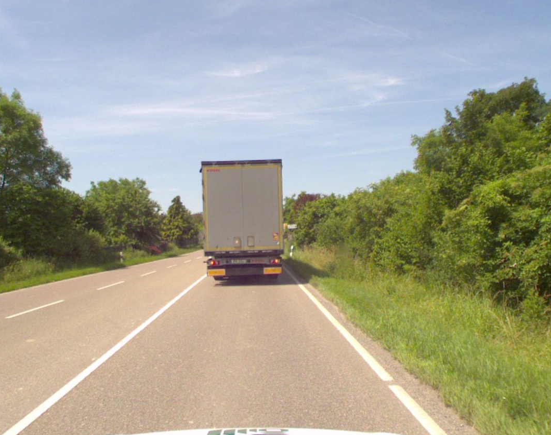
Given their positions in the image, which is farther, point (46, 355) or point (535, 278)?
point (535, 278)

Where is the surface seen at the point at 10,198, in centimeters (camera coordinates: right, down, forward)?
(-1394, -97, 2546)

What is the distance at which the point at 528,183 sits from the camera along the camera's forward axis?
10.5 meters

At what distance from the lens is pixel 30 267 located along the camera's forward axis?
23899 millimetres

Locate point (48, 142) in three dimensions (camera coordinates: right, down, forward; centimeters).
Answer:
(-1409, -453, 3019)

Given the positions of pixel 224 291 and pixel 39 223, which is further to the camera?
pixel 39 223

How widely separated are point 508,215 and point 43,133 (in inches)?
1106

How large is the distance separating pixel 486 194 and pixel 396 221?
326 inches

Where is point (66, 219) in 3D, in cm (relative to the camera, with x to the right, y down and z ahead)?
(-1254, 13, 2908)

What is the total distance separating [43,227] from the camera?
27090mm

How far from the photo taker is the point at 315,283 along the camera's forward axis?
49.2 feet

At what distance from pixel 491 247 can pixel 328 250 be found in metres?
20.9

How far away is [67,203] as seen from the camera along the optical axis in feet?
93.8

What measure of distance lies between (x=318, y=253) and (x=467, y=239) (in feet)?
64.1

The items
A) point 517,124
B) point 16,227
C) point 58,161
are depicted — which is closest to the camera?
point 16,227

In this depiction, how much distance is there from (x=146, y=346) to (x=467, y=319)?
5.77m

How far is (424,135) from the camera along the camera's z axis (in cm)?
4293

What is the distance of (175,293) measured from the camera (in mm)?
14110

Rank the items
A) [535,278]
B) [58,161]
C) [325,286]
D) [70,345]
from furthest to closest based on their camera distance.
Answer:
[58,161]
[325,286]
[535,278]
[70,345]

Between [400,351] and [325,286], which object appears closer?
[400,351]

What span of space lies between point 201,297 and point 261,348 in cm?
640

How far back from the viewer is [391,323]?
25.7ft

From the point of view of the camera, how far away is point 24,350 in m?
6.86
